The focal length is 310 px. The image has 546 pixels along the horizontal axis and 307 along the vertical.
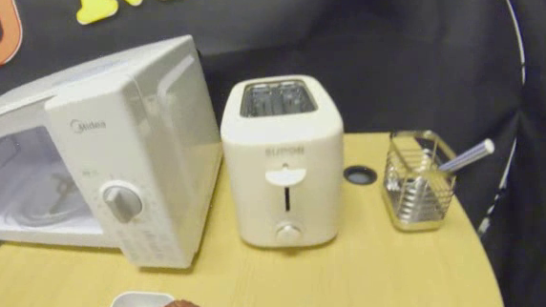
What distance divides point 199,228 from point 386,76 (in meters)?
0.536

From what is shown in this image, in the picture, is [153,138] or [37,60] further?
[37,60]

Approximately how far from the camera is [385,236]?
0.375 meters

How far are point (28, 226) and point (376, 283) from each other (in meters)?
0.502

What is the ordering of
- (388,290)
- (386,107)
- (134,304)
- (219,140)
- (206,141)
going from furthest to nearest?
(386,107) > (219,140) > (206,141) > (388,290) > (134,304)

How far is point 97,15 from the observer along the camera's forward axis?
56.5 centimetres

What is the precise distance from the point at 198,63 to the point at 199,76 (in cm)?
2.8

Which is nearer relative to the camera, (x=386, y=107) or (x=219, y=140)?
(x=219, y=140)

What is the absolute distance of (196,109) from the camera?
0.411 meters

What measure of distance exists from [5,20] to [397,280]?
3.305ft

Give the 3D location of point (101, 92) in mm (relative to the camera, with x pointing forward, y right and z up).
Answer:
(210, -129, 60)

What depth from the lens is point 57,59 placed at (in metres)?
0.590

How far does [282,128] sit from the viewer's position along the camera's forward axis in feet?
0.993

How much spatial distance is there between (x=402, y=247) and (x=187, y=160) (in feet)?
0.975

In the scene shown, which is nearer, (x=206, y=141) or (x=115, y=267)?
(x=115, y=267)

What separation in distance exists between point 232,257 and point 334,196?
0.487ft

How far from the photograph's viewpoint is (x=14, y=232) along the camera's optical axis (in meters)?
0.336

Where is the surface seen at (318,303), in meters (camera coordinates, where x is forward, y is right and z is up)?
(0.287, 0.060, -0.171)

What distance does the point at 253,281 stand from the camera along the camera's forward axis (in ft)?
1.038

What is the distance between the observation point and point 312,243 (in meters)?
0.359

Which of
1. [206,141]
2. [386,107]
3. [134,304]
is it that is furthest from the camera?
[386,107]

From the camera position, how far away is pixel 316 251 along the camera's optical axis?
35.9 cm

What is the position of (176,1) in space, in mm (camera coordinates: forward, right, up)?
(569, -169, 383)
